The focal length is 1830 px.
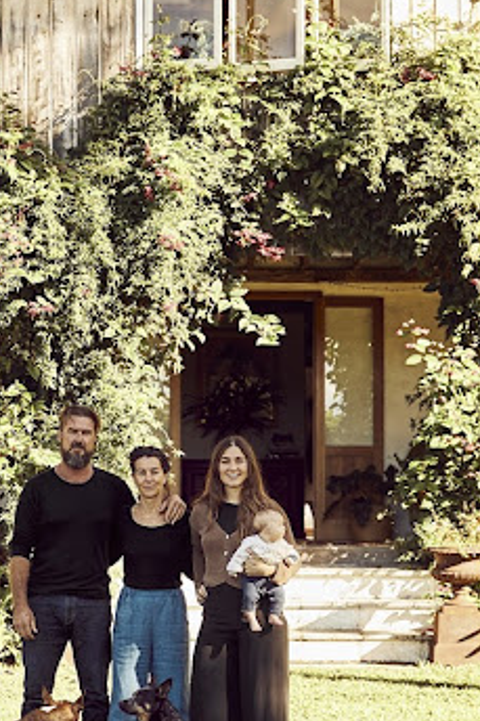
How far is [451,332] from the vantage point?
1494 centimetres

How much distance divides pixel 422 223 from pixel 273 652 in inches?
233

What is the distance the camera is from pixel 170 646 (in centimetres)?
916

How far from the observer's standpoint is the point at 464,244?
14.6 meters

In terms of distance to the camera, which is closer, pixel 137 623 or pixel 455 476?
pixel 137 623

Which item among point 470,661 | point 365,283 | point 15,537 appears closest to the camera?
point 15,537

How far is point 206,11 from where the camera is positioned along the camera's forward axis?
1545 centimetres

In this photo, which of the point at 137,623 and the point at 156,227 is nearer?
the point at 137,623

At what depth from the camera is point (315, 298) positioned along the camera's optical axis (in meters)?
18.6

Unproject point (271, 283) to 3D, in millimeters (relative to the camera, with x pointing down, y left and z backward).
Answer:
(-752, -309, -17977)

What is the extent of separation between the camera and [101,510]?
9.04 meters

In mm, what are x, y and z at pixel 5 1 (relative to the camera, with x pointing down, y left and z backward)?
(-3048, 1991, -15375)

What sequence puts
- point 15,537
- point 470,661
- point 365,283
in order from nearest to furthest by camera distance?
point 15,537
point 470,661
point 365,283

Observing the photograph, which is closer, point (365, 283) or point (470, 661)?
point (470, 661)

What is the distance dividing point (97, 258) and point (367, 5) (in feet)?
11.3

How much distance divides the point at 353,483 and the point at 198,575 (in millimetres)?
9243

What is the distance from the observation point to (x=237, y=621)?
30.2 feet

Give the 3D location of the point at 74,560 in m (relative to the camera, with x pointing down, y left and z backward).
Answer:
(0.99, 0.82, -9.09)

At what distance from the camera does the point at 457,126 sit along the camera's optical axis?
14.3 m

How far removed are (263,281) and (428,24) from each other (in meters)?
3.64

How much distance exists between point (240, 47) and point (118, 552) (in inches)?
283

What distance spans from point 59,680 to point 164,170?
3982mm

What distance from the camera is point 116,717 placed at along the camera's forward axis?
29.7ft
